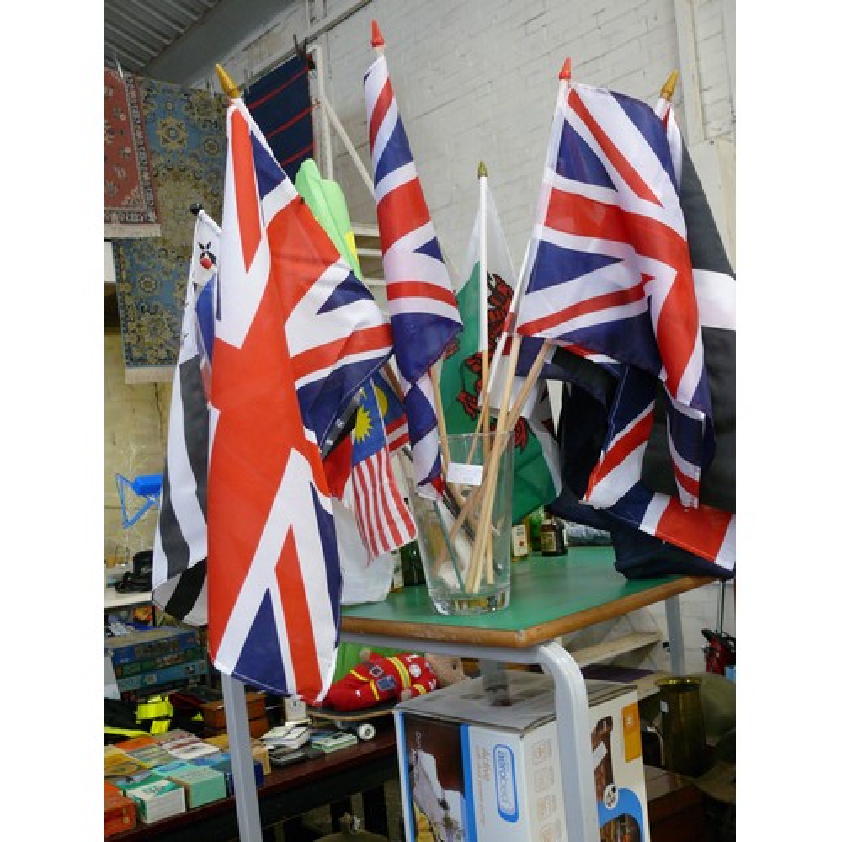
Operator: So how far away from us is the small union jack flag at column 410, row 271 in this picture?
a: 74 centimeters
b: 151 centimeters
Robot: b
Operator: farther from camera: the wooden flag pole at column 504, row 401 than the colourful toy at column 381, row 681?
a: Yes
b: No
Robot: b
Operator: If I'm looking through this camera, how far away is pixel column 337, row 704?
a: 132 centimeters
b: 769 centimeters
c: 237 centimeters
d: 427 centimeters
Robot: c
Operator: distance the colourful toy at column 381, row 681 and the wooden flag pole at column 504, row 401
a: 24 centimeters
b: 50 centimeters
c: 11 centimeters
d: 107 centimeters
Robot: d
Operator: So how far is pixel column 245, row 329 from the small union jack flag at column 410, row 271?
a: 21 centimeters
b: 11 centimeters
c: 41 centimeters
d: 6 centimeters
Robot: a
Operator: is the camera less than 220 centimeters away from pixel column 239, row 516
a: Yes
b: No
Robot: a
